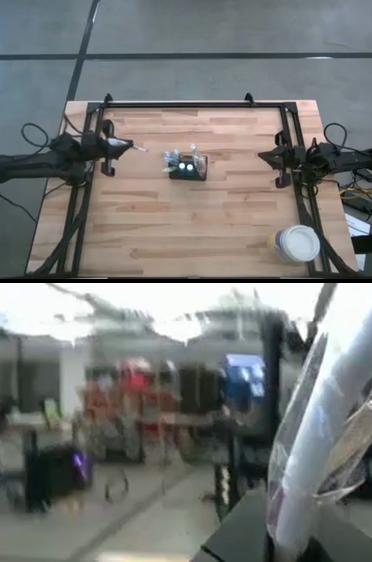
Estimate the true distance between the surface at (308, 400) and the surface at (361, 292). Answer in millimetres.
Roughly 19 mm
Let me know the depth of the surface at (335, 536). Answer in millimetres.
Roughly 78 mm
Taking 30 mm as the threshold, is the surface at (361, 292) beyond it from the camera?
Yep
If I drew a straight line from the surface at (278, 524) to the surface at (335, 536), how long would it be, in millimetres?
Roughly 10 mm
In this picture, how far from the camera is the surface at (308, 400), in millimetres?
Roughly 74 mm
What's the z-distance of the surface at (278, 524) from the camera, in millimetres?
Roughly 79 mm
